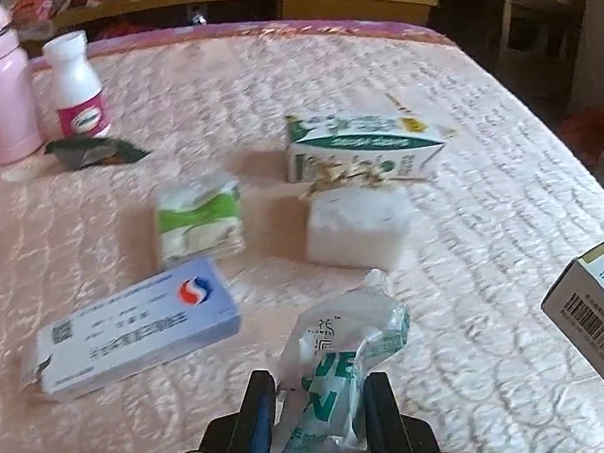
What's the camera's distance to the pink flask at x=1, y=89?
27.1 centimetres
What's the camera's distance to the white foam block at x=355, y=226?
22.8 centimetres
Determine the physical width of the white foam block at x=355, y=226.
5.6 centimetres
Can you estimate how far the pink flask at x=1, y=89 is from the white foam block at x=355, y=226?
35.0 centimetres
